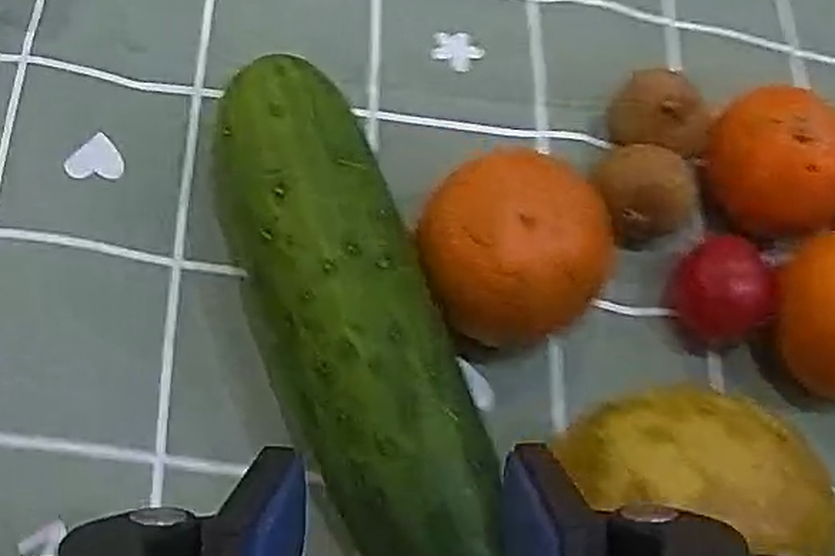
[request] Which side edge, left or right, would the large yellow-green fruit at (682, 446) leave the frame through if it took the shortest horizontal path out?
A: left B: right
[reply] B
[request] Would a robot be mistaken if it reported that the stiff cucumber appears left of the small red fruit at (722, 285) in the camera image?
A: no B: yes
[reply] A
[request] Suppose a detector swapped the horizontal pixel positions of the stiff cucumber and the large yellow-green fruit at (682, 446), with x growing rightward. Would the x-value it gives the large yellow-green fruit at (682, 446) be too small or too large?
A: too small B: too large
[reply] A
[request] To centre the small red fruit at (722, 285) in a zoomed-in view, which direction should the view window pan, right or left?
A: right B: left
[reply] A
